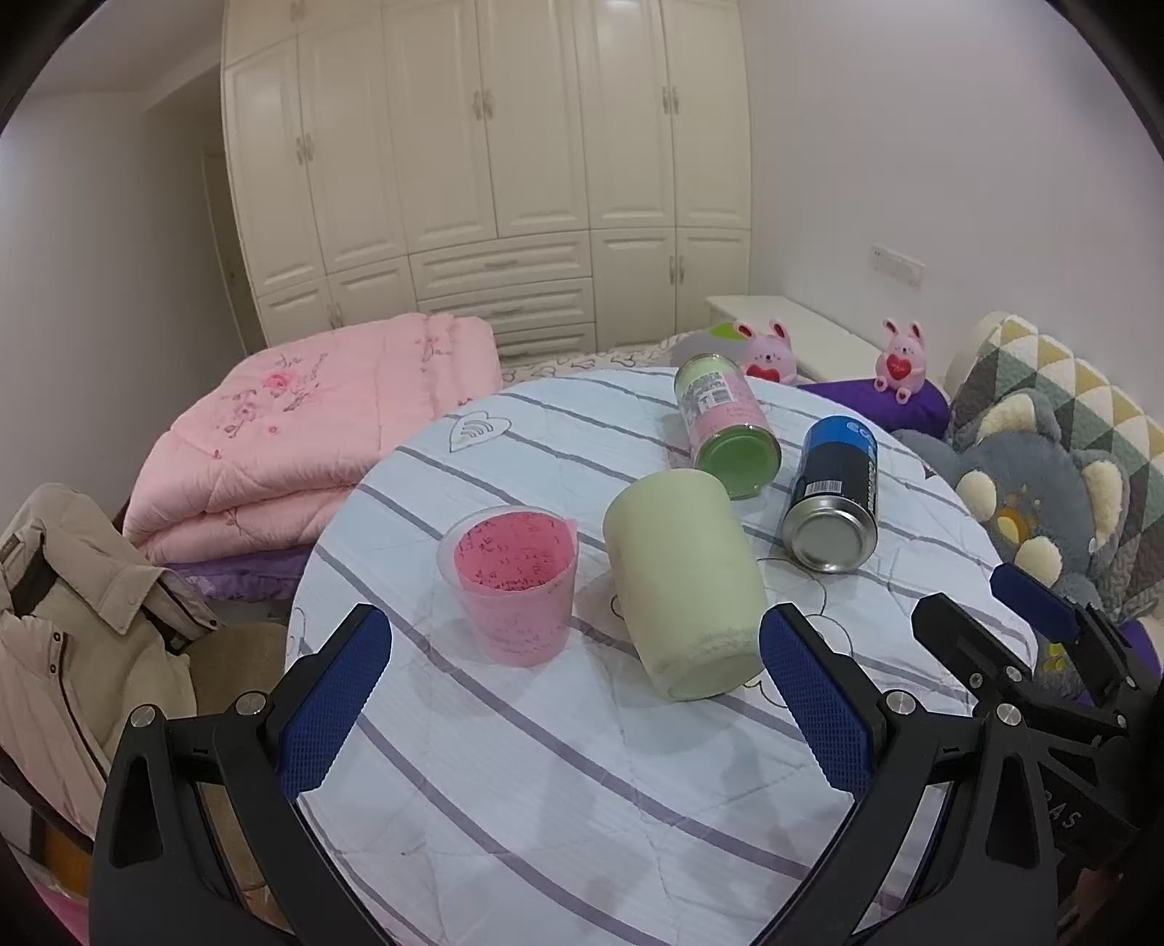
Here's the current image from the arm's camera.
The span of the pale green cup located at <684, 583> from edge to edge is 2.9 in.
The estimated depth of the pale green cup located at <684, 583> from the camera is 7.7 in.
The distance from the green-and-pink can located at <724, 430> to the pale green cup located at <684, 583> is 5.6 in.
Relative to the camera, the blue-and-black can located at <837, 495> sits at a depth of 9.2 in.
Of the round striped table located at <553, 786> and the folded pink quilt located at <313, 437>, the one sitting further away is the folded pink quilt.
